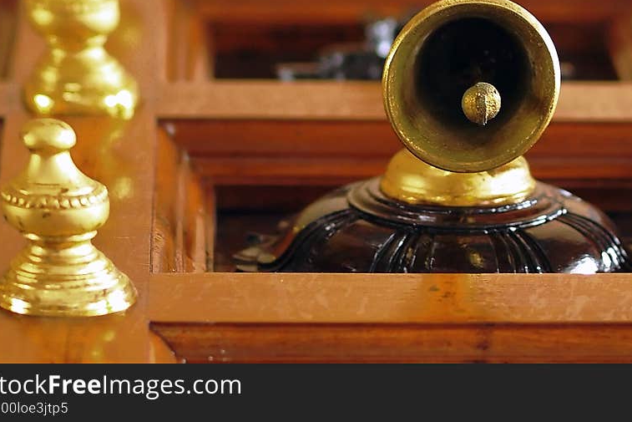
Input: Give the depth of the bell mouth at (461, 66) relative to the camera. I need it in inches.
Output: The range from the camera to the bell mouth at (461, 66) is 31.2 inches.
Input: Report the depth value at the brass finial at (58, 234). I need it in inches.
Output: The z-distance from the camera to the brass finial at (58, 234) is 29.7 inches.
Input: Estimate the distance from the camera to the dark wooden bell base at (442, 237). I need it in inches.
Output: From the lens, the dark wooden bell base at (442, 237) is about 31.2 inches away.
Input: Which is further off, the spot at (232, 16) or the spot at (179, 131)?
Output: In terms of distance to the camera, between the spot at (232, 16) and the spot at (179, 131) the larger belongs to the spot at (232, 16).
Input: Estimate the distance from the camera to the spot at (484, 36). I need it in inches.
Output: The image puts the spot at (484, 36) at a depth of 31.1 inches.
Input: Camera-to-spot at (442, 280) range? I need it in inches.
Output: The image puts the spot at (442, 280) at a depth of 30.3 inches.
